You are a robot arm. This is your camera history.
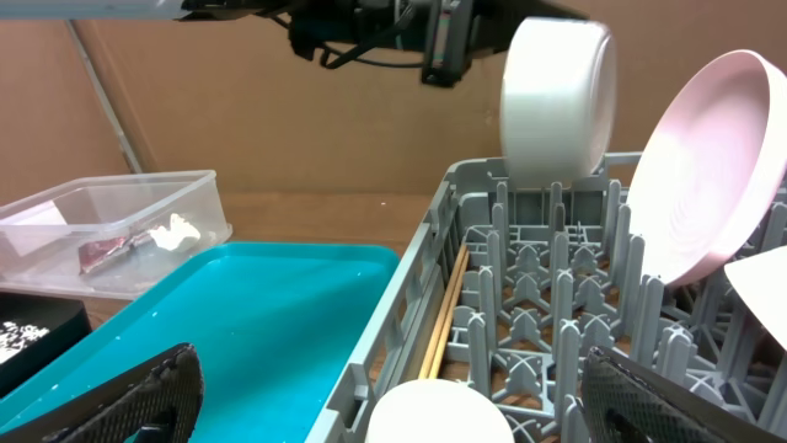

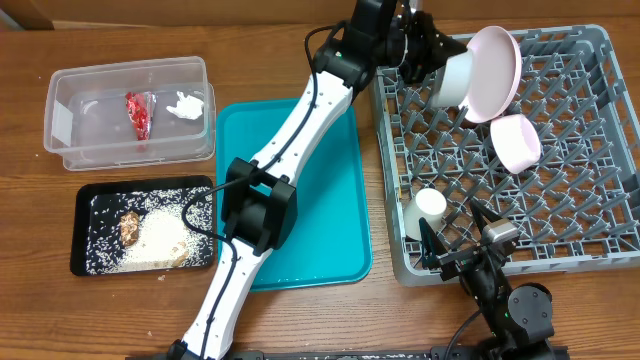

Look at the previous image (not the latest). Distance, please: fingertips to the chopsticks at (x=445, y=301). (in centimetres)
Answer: About 26.5 centimeters.
